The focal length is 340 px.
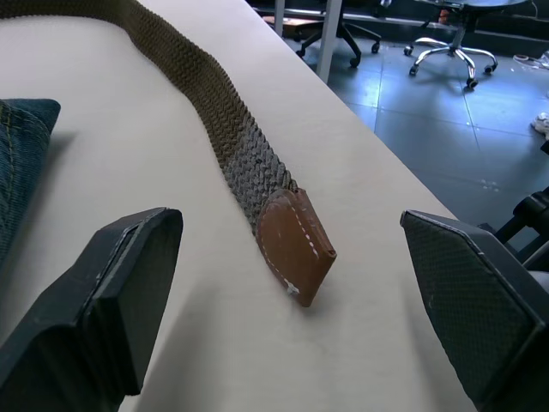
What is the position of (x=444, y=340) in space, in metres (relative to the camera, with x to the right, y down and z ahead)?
(0.041, 0.032, 0.079)

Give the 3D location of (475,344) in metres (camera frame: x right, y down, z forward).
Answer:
(0.041, 0.028, 0.068)

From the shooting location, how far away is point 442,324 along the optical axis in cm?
8.0

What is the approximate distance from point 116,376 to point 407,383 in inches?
3.44

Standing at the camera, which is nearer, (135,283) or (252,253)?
(135,283)

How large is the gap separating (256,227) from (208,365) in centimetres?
5.6

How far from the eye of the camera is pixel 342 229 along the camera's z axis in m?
0.150

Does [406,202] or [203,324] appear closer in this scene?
[203,324]

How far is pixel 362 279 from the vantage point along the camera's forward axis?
13.2cm

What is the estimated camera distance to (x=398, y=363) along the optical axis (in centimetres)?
11.0

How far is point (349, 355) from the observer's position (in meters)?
0.111

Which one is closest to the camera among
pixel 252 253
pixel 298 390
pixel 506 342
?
pixel 506 342

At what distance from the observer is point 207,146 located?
0.639 feet

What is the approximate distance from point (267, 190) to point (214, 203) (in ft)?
0.093

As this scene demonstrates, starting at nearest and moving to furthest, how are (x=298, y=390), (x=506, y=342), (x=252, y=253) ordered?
(x=506, y=342) < (x=298, y=390) < (x=252, y=253)

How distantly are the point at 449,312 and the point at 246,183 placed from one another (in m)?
0.102

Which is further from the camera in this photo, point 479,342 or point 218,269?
point 218,269

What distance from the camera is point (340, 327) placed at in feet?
0.388

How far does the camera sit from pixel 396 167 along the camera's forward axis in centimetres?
19.1

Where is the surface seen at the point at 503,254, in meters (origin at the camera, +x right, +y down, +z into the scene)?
(0.047, 0.010, 0.068)

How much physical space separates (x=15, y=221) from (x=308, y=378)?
126 mm

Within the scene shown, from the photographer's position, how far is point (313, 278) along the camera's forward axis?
0.112 m

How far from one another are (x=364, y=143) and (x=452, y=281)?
0.144 meters
